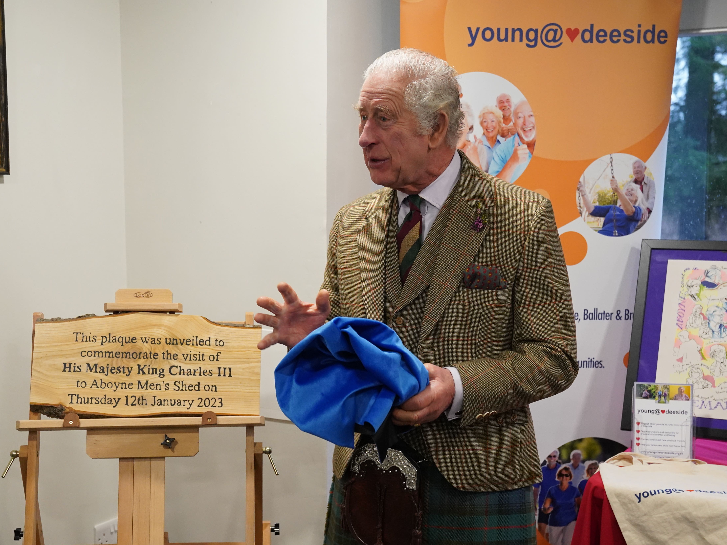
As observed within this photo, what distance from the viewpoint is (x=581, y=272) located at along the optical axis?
2533 mm

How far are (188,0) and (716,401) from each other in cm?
241

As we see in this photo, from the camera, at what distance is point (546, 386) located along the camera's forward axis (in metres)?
1.46

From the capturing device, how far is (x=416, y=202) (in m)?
1.60

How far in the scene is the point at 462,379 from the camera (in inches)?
55.1

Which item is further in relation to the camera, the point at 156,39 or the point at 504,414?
the point at 156,39

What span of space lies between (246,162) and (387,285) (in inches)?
50.4

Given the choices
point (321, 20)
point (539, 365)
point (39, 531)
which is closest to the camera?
point (539, 365)

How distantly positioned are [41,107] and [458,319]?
75.0 inches

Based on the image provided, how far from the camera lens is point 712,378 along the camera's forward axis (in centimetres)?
218

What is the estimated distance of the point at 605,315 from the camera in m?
2.52

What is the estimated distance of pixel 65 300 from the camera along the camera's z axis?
2.65 meters

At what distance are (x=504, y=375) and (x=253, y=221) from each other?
148 centimetres

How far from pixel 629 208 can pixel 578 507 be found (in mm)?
1129

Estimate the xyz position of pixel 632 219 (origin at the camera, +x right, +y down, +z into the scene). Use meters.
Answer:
(0.98, -0.20, 2.49)

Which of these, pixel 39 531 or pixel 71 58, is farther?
pixel 71 58

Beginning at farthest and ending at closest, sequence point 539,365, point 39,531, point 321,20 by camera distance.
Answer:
1. point 321,20
2. point 39,531
3. point 539,365

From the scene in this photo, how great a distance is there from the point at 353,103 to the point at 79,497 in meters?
1.89

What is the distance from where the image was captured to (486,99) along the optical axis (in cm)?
253

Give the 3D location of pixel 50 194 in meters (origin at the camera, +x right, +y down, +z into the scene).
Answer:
(-1.19, -0.29, 2.57)

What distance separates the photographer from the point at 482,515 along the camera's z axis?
148 centimetres

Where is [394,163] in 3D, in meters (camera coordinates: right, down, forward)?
(0.07, -0.25, 1.54)

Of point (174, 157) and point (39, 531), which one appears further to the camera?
point (174, 157)
